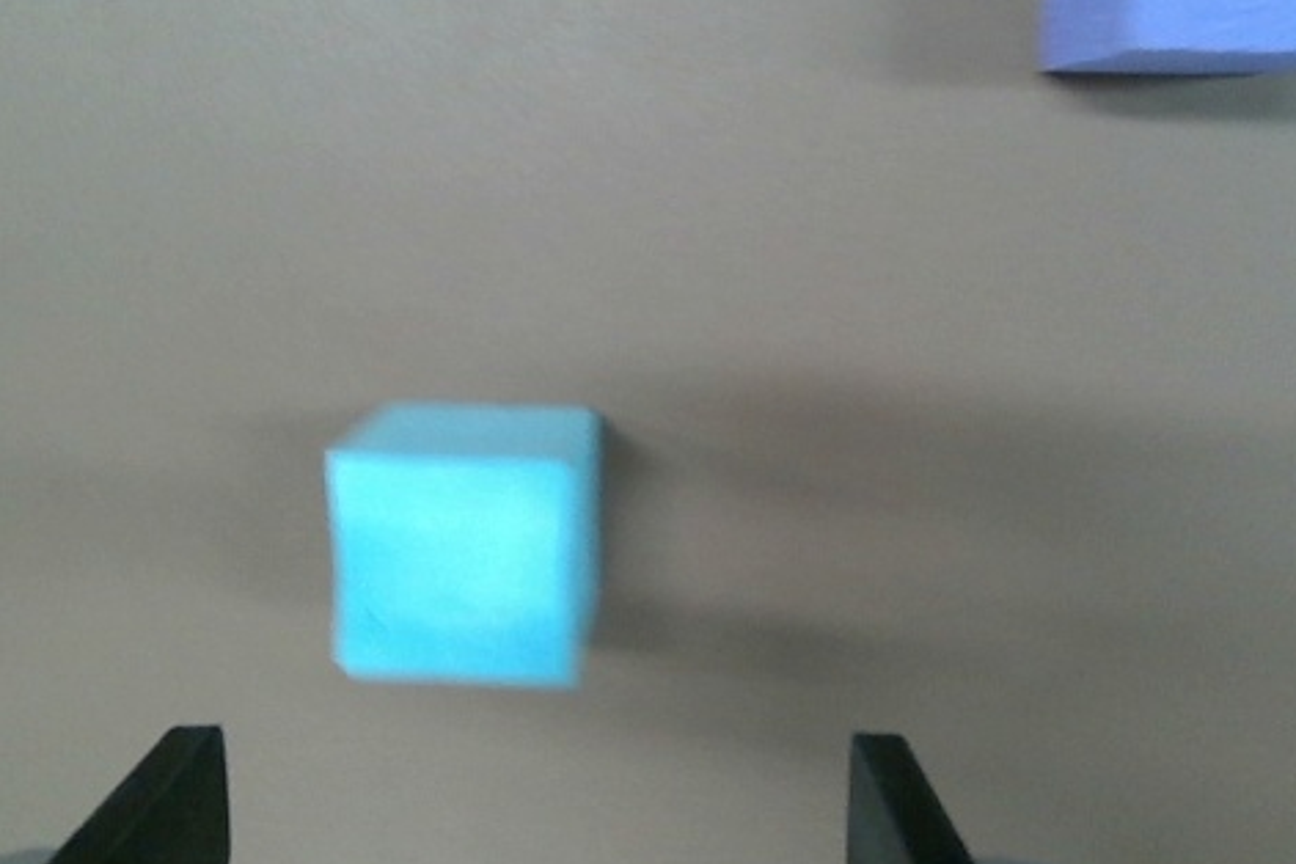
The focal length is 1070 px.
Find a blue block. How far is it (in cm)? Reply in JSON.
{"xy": [460, 502], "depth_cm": 26.9}
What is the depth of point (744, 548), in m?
0.33
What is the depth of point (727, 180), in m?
0.31
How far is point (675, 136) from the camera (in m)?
0.31
